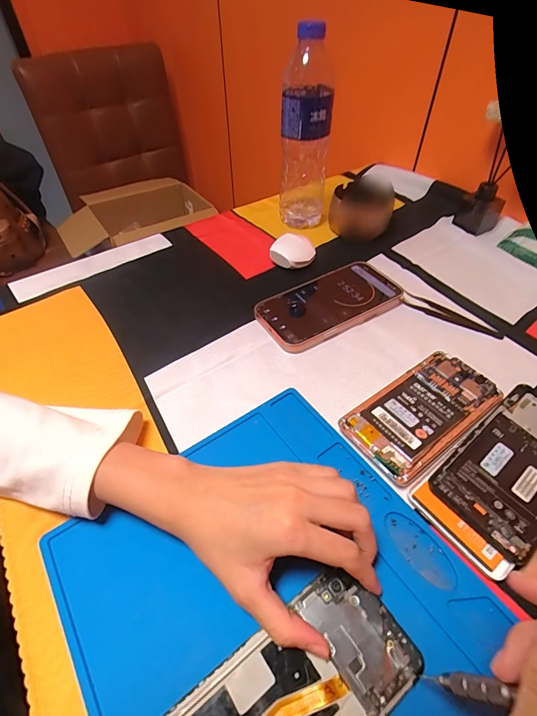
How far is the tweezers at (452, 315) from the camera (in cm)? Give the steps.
Edges: (403, 295), (502, 339)
Actual span across the view: about 12.1 cm
Apparent span = sqrt((502 - 403)^2 + (339 - 295)^2) = 108 px
Focal length: about 370 px
Distance = focal length * actual span / apparent span = 370 * 12.1 / 108 = 41.5 cm
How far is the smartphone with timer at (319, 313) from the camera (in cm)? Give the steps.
Edges: (268, 333), (392, 280)
Actual span across the view: about 15.5 cm
Apparent span = sqrt((392 - 268)^2 + (333 - 280)^2) = 135 px
Distance = focal length * actual span / apparent span = 370 * 15.5 / 135 = 42.5 cm
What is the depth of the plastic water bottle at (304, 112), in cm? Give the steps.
Edges: (311, 19), (303, 229)
Actual span across the view: about 27.6 cm
Apparent span = sqrt((311 - 303)^2 + (229 - 19)^2) = 210 px
Distance = focal length * actual span / apparent span = 370 * 27.6 / 210 = 48.6 cm
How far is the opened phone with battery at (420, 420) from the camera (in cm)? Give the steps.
Edges: (368, 457), (469, 366)
Actual span across the view: about 12.0 cm
Apparent span = sqrt((469 - 368)^2 + (457 - 366)^2) = 136 px
Distance = focal length * actual span / apparent span = 370 * 12.0 / 136 = 32.6 cm
